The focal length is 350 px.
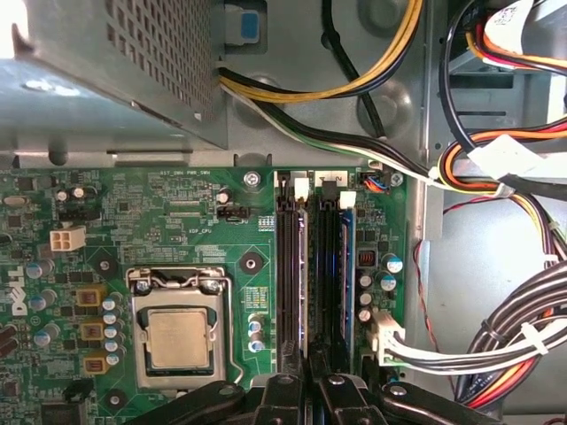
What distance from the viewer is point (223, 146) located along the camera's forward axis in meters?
0.171

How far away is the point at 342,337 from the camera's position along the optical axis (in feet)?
0.548

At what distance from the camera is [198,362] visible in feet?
0.597

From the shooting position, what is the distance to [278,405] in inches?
3.52

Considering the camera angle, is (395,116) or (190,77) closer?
(190,77)

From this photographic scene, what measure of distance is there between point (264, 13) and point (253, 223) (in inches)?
4.21

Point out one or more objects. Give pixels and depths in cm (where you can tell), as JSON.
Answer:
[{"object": "bundled cables", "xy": [505, 336]}, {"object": "processor socket", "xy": [179, 336], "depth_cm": 18.0}, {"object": "end clips", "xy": [345, 200], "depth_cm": 15.9}, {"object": "power supply box", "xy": [116, 62], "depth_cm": 5.5}]

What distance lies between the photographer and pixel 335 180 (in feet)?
0.579

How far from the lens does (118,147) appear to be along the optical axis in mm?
162

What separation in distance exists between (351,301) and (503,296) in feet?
0.368

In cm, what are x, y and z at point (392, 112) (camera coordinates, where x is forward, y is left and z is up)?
(18.6, -5.9, 5.6)

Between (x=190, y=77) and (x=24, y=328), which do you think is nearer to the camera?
(x=190, y=77)

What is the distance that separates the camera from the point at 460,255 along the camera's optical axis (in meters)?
0.202

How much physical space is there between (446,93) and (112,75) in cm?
10.6

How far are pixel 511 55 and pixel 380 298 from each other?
0.392 ft

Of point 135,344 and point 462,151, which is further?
point 135,344

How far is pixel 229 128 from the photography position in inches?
7.22

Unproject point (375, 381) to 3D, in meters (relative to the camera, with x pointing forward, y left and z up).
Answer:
(0.168, -0.045, -0.079)
